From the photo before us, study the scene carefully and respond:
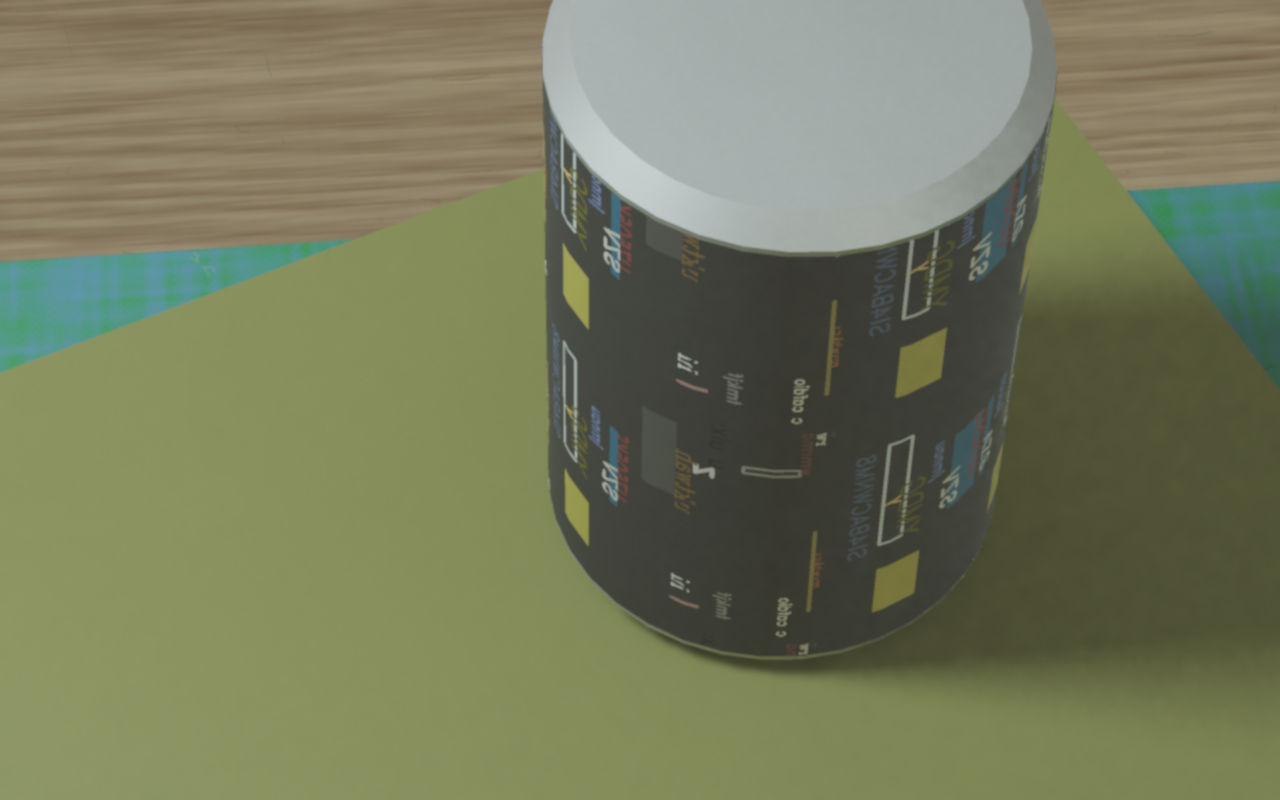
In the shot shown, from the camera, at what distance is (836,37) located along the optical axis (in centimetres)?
52.6

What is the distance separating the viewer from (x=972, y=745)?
1.916 feet

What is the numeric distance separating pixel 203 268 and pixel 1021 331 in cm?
14.2

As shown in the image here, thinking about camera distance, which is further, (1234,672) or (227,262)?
(227,262)

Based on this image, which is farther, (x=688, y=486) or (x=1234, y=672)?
(x=1234, y=672)

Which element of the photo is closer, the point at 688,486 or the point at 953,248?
the point at 953,248

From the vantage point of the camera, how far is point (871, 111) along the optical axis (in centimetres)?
51.8

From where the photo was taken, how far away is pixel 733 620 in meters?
0.581

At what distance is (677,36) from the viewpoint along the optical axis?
1.727ft

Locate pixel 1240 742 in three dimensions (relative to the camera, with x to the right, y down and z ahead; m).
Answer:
(0.095, 0.054, 0.585)

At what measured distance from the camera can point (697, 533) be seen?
0.565 meters

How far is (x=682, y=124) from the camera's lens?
0.516 metres

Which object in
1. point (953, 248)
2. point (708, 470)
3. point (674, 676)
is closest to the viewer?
point (953, 248)

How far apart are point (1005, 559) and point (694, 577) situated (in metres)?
0.060

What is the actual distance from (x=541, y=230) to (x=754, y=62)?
0.426 feet

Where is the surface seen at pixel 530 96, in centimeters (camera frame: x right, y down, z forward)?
(-4.9, -13.7, 166.0)

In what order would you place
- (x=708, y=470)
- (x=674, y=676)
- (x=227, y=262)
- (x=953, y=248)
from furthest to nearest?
(x=227, y=262) → (x=674, y=676) → (x=708, y=470) → (x=953, y=248)

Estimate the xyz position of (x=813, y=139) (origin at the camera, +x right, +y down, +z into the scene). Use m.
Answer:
(0.024, -0.036, 0.515)

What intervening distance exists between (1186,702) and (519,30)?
1125mm

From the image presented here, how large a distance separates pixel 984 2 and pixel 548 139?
0.216ft

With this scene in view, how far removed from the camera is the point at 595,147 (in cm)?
51.6

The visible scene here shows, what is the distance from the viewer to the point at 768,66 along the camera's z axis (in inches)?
20.59

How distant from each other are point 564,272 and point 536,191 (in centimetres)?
10.9
